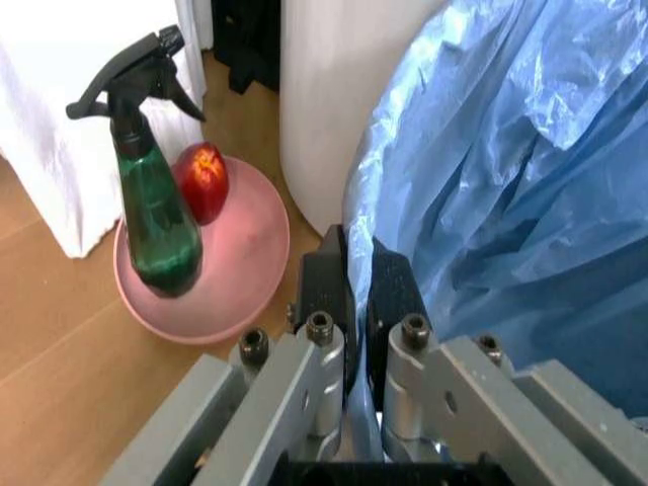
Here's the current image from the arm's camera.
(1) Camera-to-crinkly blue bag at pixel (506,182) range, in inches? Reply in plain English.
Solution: The distance between the lens and the crinkly blue bag at pixel (506,182) is 8.4 in.
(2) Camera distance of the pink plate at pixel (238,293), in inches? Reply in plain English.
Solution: The distance between the lens and the pink plate at pixel (238,293) is 16.3 in.
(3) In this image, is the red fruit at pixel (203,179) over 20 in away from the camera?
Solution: no
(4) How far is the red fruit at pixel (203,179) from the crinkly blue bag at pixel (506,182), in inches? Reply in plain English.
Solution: In the real scene, the red fruit at pixel (203,179) and the crinkly blue bag at pixel (506,182) are separated by 12.7 in, point to point.
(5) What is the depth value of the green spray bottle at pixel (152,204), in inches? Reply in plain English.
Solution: In camera coordinates, the green spray bottle at pixel (152,204) has a depth of 12.4 in.
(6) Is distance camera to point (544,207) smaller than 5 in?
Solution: no
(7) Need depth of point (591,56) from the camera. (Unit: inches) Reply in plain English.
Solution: Point (591,56) lies at roughly 7.0 in from the camera.
